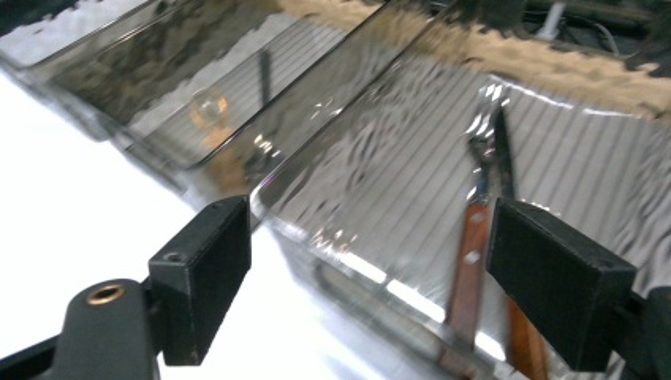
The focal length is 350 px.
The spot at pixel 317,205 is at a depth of 20.9cm.
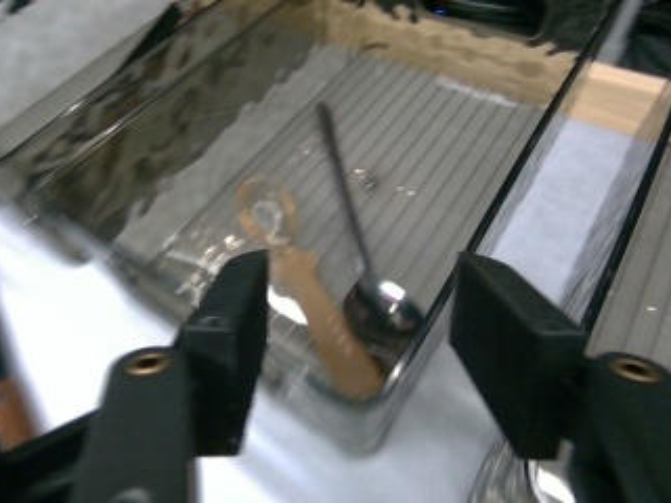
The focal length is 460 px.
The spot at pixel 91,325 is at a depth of 22.2cm.
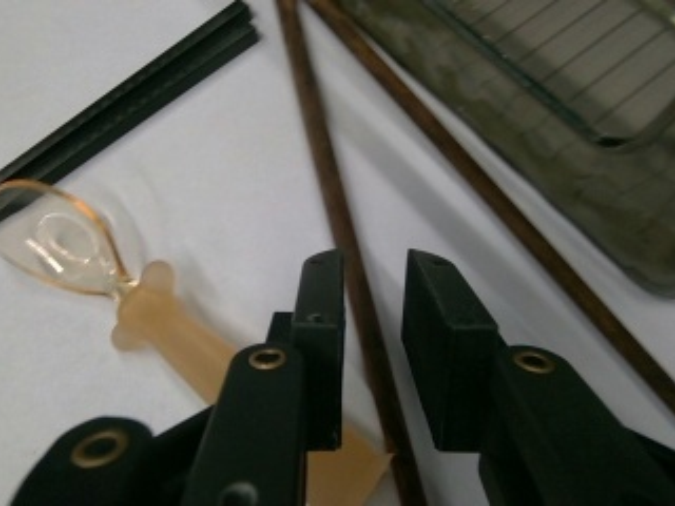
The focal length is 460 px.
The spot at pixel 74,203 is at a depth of 14.2cm.
